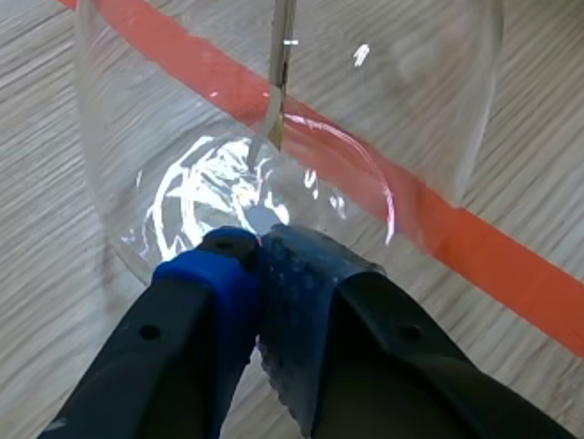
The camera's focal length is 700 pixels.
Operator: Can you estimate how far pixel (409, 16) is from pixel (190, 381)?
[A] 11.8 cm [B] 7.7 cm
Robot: [B] 7.7 cm
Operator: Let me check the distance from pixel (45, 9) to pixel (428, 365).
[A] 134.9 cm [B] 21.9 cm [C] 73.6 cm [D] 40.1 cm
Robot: [B] 21.9 cm
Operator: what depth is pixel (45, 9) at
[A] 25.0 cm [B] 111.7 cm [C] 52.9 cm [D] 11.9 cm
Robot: [A] 25.0 cm
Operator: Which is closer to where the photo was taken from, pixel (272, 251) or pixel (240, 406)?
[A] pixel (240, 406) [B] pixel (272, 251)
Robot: [B] pixel (272, 251)
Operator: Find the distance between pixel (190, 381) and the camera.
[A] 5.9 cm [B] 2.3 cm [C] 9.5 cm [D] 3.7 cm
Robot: [C] 9.5 cm
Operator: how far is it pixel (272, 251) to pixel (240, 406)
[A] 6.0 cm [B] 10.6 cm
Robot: [A] 6.0 cm
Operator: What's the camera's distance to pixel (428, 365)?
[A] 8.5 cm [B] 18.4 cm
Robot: [A] 8.5 cm
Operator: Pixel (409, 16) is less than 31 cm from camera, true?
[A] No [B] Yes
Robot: [B] Yes
